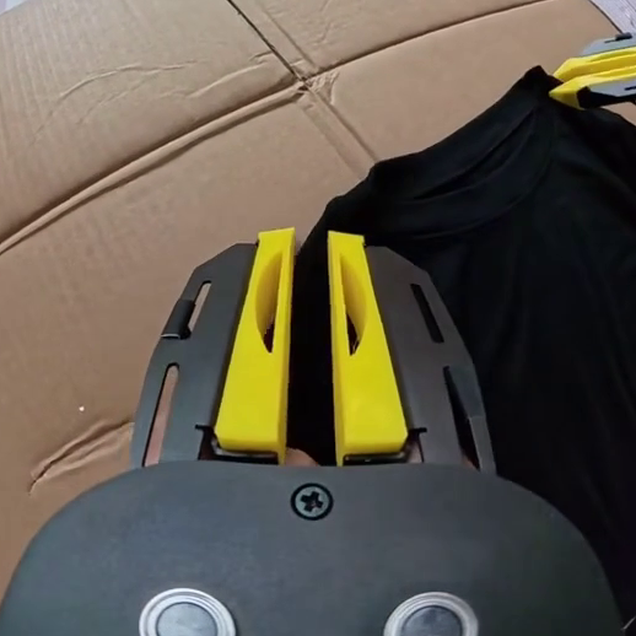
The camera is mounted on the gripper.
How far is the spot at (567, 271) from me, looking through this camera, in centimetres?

It's about 28.3 cm away.

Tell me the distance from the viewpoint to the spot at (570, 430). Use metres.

Looks like 0.269 m.

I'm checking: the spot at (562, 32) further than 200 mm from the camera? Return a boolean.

true

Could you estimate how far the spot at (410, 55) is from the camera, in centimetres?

I'd say 28.8 cm.

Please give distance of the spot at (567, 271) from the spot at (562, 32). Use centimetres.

approx 46.9 cm

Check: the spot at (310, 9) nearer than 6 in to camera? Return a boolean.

false

